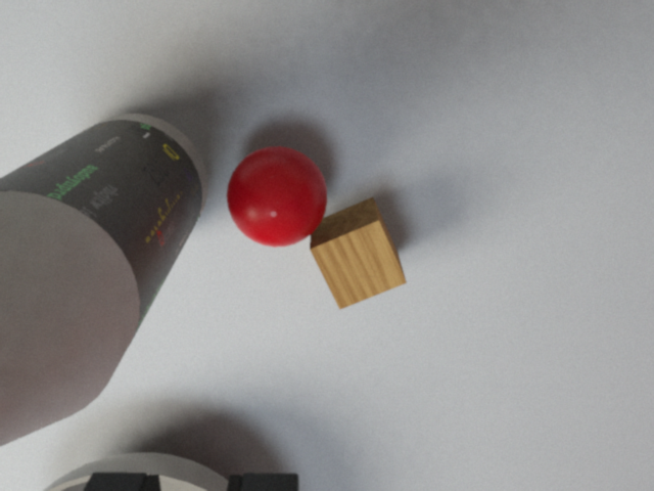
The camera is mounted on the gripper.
**Estimate depth: the block at (x=357, y=254). (Unit: centimetres) Tell me briefly.**
Maybe 25.7 cm.

**What distance is the bottle at (x=87, y=260) from the camera at, in centimetres? Tell me briefly.**
The camera is 15.0 cm from the bottle at (x=87, y=260).

**How far off is the ball at (x=277, y=196) from whoever took this picture, in centimetres? Tell me briefly.**
Depth: 23.6 cm.

**I want the one farther from the camera, point (x=108, y=214) or point (x=86, y=80). Tell me briefly.**
Point (x=86, y=80), it's more distant.

